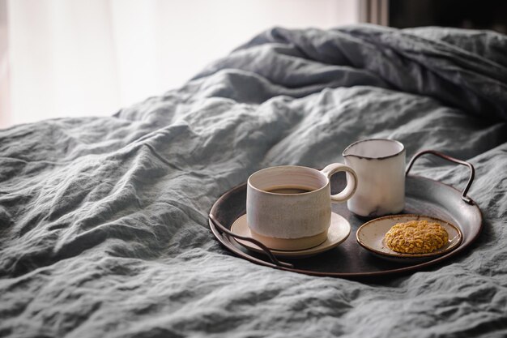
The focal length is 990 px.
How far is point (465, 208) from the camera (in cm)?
123.9
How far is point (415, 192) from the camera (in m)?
1.318
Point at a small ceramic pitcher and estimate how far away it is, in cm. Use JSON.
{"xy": [377, 177], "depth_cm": 123.4}
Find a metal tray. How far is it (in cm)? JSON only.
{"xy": [350, 250], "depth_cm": 116.6}
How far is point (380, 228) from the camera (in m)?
1.203
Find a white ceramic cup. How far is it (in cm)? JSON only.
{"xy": [293, 207], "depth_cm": 111.8}
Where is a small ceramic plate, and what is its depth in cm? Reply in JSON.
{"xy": [330, 243], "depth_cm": 115.2}
